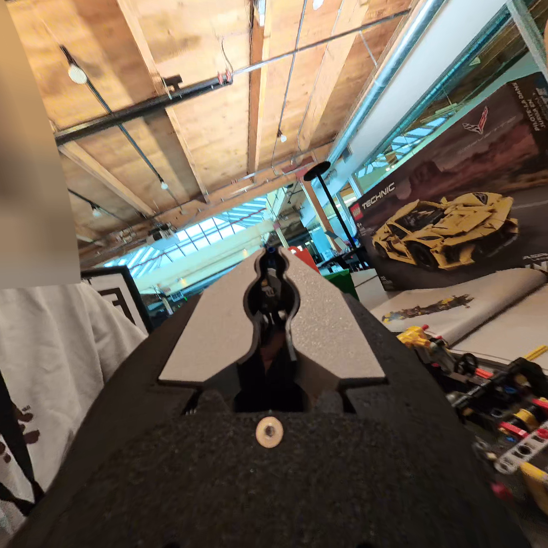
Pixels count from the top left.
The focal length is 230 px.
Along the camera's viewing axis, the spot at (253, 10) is 7.8 ft out.
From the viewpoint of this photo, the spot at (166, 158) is 12.6 ft away.
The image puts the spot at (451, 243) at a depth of 1.4 ft.
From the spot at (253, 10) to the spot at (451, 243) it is 11.0 ft.
